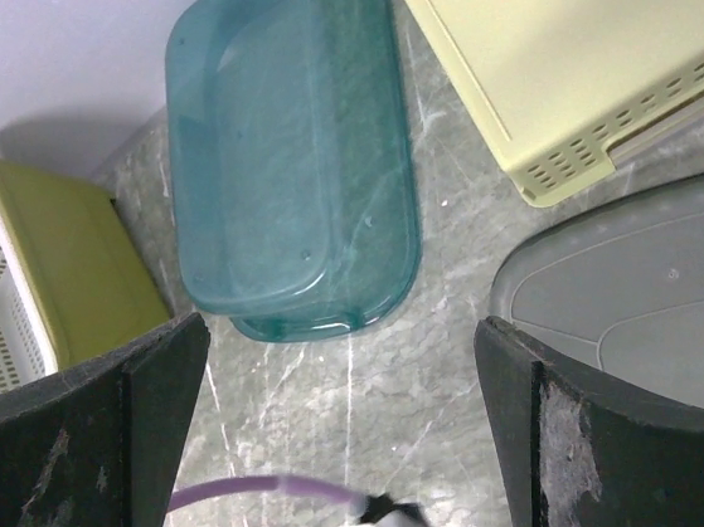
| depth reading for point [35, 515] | 7 cm |
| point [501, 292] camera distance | 33 cm |
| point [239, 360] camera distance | 55 cm |
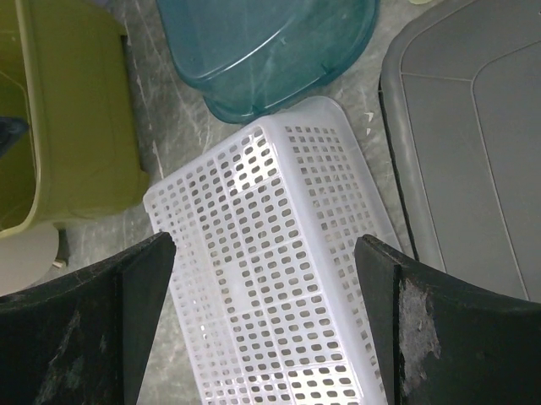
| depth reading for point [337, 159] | 32 cm |
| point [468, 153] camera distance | 25 cm |
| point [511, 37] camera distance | 23 cm |
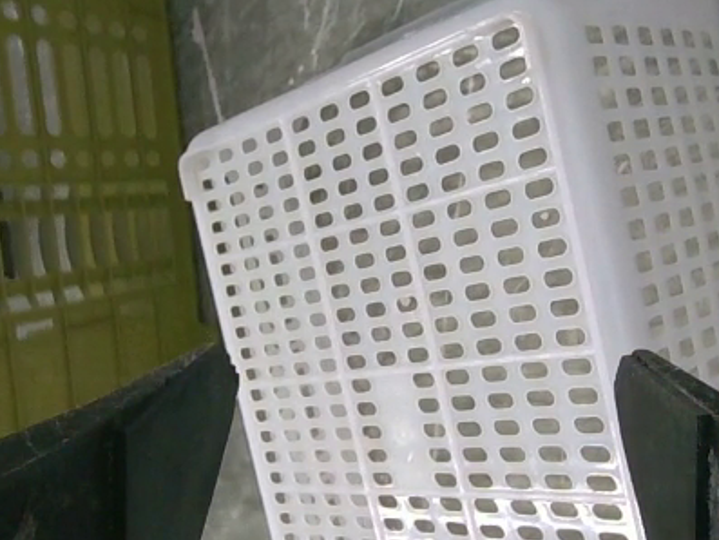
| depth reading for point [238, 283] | 32 cm |
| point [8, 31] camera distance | 39 cm |
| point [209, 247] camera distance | 33 cm |
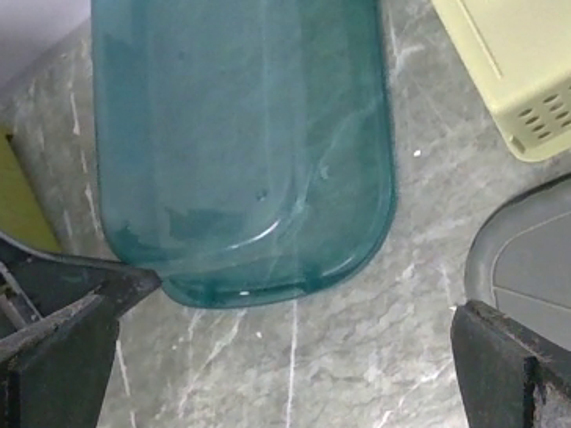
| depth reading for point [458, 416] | 40 cm |
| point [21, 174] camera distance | 66 cm |
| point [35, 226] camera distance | 61 cm |
